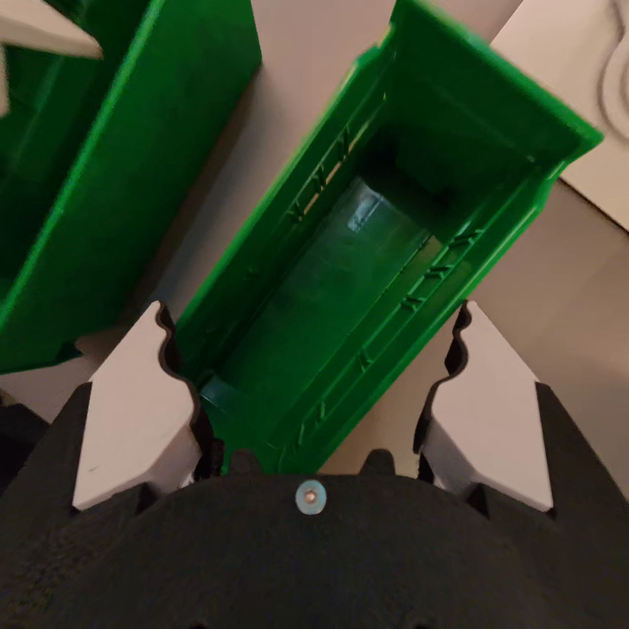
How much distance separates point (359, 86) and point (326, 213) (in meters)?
0.092

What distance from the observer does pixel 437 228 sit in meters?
0.202

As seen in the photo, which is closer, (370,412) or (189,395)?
(189,395)

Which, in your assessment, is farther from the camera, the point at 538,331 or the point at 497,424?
the point at 538,331

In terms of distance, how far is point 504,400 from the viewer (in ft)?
0.240

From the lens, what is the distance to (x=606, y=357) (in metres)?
0.219

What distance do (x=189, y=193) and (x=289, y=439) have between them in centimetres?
21.8

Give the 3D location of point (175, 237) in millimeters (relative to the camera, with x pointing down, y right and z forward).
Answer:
(-68, -122, 232)

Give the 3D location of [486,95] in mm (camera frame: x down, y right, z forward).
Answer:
(-96, 75, 115)

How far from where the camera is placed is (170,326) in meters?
0.115

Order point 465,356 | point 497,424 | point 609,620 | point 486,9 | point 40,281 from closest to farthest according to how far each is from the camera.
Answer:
point 609,620 → point 497,424 → point 465,356 → point 40,281 → point 486,9

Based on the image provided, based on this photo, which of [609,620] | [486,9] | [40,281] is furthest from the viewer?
[486,9]

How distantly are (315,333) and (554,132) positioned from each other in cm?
17.7

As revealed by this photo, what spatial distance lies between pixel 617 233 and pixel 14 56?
0.424 m

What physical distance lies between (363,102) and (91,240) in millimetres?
173

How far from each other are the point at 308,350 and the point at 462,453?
6.73 inches

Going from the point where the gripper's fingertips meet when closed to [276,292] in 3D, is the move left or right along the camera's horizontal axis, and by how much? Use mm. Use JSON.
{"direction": "left", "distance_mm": 32}

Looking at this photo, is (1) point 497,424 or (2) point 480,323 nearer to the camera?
(1) point 497,424

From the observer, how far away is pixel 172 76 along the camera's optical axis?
0.468ft

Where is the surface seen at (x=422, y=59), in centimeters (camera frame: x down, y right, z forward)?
(-11.7, 4.9, 12.1)

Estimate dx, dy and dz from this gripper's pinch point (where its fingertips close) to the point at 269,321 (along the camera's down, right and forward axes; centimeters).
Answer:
(2.1, -3.9, 7.5)

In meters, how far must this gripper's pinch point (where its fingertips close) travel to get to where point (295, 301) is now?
0.073

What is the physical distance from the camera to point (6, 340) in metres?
0.151

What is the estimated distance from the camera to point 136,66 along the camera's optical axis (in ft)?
0.402

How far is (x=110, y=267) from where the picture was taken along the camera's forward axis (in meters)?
0.191

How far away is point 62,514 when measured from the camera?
50 mm

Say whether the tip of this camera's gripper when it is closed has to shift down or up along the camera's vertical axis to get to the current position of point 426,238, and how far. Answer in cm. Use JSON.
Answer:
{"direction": "up", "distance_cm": 4.4}
